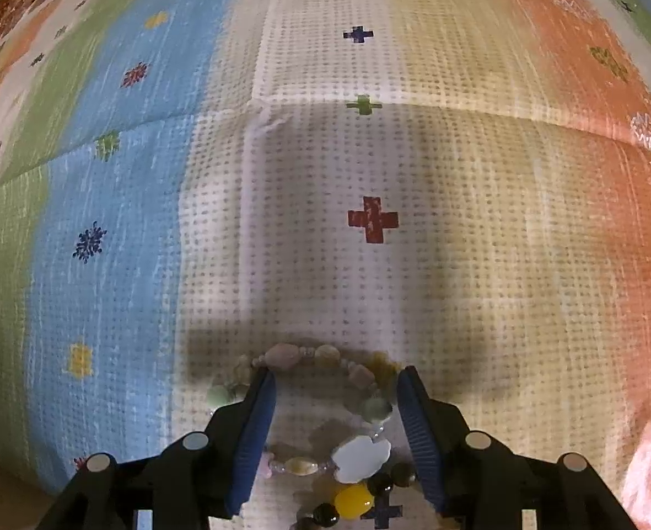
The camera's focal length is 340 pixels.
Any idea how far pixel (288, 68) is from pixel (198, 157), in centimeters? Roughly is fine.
Best guess: 7 cm.
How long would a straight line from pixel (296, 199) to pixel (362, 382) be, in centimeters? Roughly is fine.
Roughly 8 cm.
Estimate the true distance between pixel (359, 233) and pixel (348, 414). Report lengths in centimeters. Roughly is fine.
Around 7 cm, point to point.
